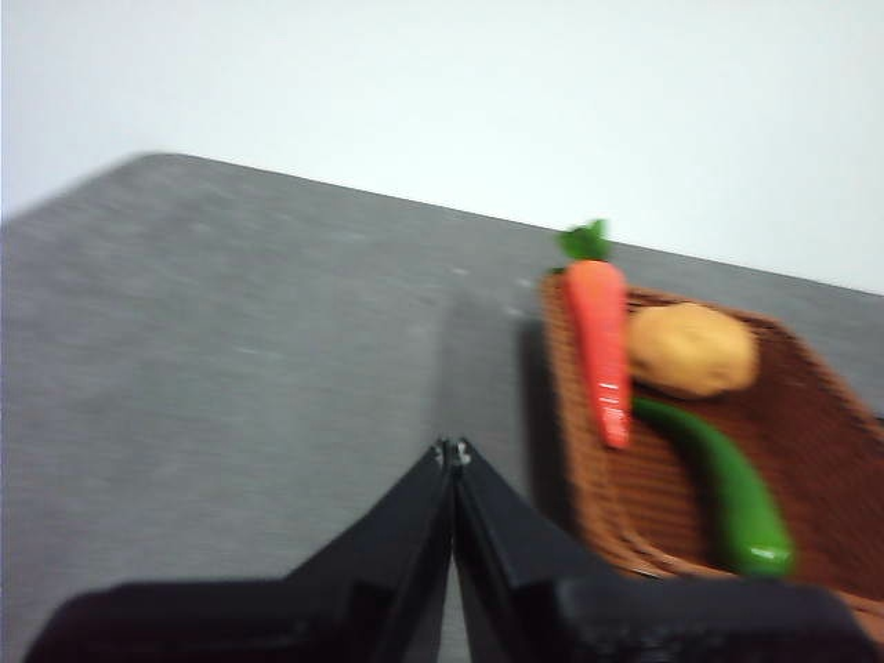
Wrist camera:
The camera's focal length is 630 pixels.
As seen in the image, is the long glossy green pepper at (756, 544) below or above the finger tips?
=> Below.
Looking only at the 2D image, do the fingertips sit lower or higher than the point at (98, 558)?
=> Higher.
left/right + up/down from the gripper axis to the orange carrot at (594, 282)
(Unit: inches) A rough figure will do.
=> Right: 4 inches, down: 2 inches.
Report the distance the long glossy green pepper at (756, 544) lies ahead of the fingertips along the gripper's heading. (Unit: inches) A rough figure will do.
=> 5 inches.
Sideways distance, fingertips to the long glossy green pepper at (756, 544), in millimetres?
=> Right: 137 millimetres.
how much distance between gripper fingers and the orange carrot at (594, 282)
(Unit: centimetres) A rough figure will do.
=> 33 centimetres.
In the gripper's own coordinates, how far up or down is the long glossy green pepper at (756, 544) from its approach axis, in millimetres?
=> Down: 118 millimetres.
